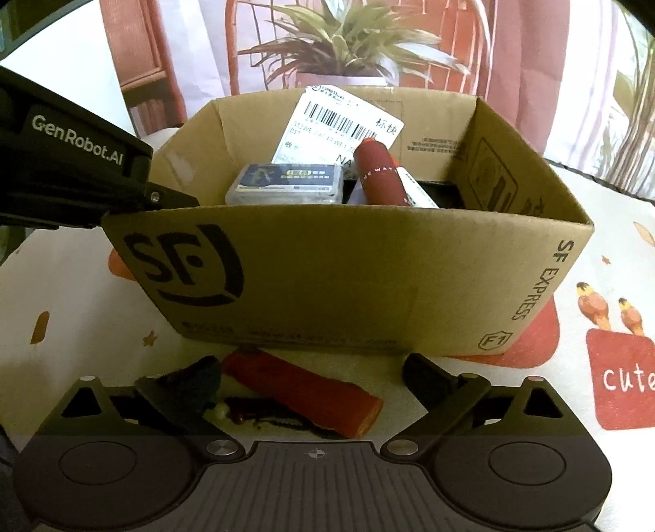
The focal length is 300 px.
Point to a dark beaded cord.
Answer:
[283,418]

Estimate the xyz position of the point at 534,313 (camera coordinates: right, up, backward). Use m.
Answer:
(0.107, -0.013, -0.119)

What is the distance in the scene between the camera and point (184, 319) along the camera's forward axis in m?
0.16

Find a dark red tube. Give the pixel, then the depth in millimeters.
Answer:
(379, 176), 165 millimeters

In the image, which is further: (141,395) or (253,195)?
(253,195)

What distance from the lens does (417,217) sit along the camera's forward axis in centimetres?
8.7

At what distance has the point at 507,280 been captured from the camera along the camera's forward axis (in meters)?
0.10

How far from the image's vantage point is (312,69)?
0.39 metres

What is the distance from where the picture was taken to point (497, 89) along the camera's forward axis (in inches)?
12.07

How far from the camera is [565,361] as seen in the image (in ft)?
0.47

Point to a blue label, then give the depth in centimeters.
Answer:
(287, 184), 20.2 centimeters

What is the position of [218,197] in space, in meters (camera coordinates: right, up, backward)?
(-0.069, 0.065, -0.212)

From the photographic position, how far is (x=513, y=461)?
4.4cm

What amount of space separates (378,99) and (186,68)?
18.54 inches

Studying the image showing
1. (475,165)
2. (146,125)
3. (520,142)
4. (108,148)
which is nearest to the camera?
(108,148)

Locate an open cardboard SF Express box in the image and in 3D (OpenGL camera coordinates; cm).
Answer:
[369, 278], at (2.1, 0.3, -11.2)

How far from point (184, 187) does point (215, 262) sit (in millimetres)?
83

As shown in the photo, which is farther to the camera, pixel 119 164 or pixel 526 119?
pixel 526 119

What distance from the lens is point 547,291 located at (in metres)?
0.10

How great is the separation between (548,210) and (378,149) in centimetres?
10.9

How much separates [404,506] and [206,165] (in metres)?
0.21
